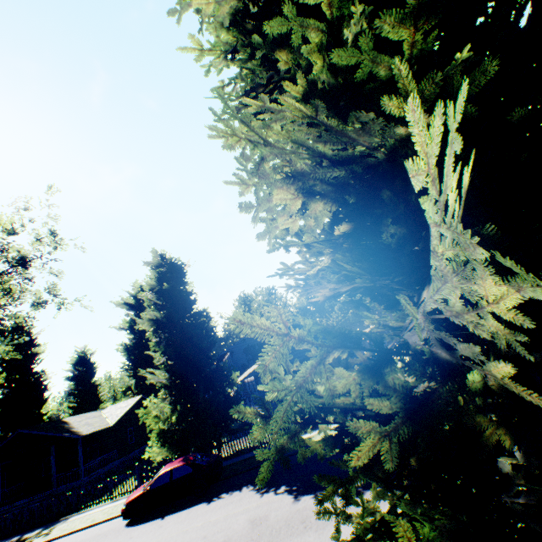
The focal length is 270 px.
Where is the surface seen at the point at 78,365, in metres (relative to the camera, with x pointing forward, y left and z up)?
(43.66, 31.04, -15.21)

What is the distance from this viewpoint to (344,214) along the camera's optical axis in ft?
12.2

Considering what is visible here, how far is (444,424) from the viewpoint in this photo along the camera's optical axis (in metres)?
2.35

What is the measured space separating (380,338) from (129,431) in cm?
4647

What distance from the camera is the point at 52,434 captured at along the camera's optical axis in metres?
24.1

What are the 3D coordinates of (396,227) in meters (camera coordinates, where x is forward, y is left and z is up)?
(2.96, -1.37, 0.48)

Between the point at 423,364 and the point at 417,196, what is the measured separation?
68.2 inches

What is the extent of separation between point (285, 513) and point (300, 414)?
27.3 ft

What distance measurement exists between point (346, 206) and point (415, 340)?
1.95m

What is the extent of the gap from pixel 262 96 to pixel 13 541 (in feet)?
87.4

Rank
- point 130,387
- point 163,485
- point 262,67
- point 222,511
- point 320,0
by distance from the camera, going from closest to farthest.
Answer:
1. point 320,0
2. point 262,67
3. point 222,511
4. point 163,485
5. point 130,387

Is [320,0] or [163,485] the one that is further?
[163,485]

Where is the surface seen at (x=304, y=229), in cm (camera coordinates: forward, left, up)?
(463, -57, 72)

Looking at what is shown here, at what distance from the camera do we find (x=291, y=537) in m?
7.65

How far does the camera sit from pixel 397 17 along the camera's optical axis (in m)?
2.36

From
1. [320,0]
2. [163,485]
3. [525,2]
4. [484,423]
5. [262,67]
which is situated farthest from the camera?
[163,485]

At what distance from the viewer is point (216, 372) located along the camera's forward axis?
19641mm

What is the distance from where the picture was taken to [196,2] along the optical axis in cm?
464

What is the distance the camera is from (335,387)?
2.16 meters

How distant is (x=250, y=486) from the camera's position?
40.1 feet

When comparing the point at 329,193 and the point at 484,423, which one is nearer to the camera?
the point at 484,423

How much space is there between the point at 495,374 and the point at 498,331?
47 centimetres

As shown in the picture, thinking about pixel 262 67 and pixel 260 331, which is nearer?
pixel 260 331
